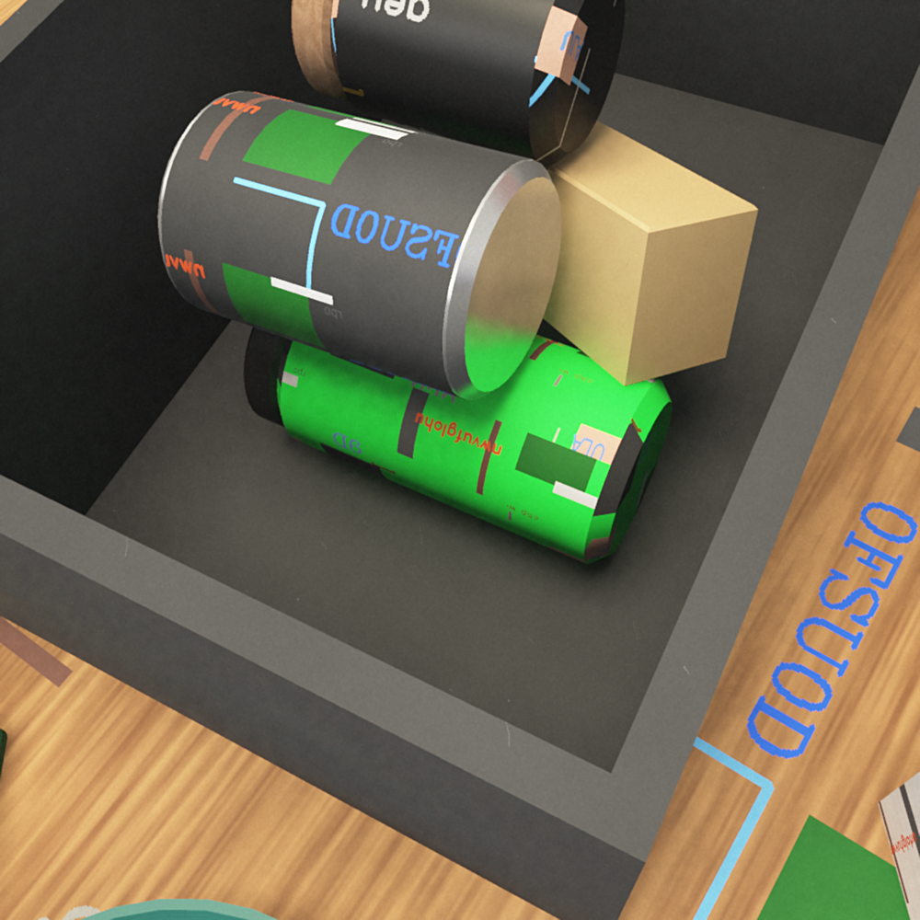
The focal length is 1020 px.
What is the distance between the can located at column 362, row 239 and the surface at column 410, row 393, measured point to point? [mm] approximately 75 millimeters
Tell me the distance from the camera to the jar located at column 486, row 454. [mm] approximately 341 millimeters
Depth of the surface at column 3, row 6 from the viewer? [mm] approximately 589 millimeters
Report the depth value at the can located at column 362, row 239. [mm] approximately 285 millimeters
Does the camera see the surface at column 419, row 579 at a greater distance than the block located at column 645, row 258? yes
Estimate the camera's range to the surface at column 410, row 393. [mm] approximately 348 millimeters
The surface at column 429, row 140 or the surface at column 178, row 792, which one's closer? the surface at column 429, row 140
